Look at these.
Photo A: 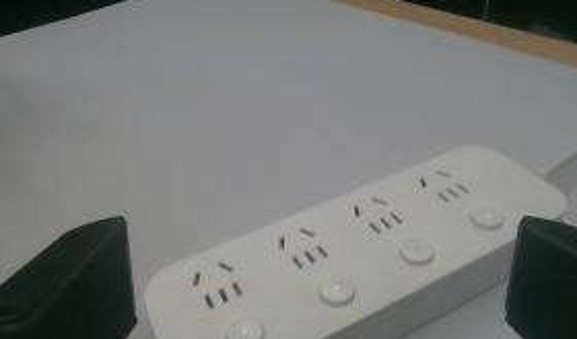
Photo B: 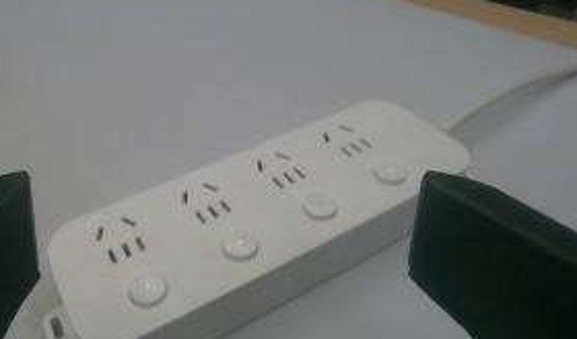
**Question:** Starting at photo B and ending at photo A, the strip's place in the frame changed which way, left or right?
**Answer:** Right.

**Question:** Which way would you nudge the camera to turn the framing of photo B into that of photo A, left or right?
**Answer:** Left.

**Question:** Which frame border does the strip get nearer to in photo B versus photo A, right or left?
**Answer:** Left.

